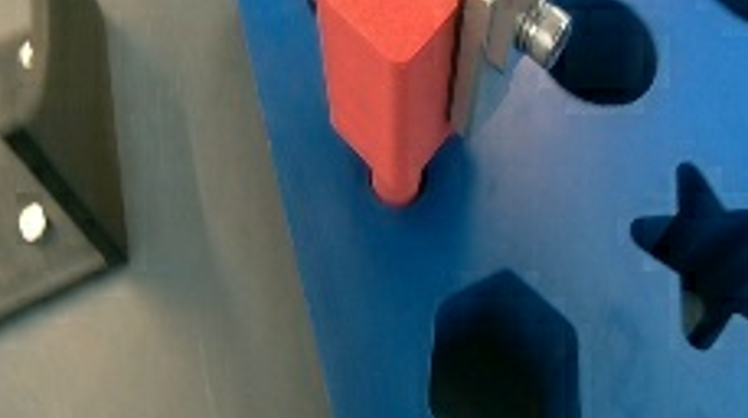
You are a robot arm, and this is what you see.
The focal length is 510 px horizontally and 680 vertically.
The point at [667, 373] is 5.0 cm above the work surface.
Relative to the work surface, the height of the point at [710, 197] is 4.8 cm.
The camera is 18.1 cm above the work surface.
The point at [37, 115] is 6.3 cm above the work surface.
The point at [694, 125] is 5.0 cm above the work surface.
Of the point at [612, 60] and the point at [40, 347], the point at [40, 347] is lower.
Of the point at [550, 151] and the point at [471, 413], the point at [550, 151] is higher.
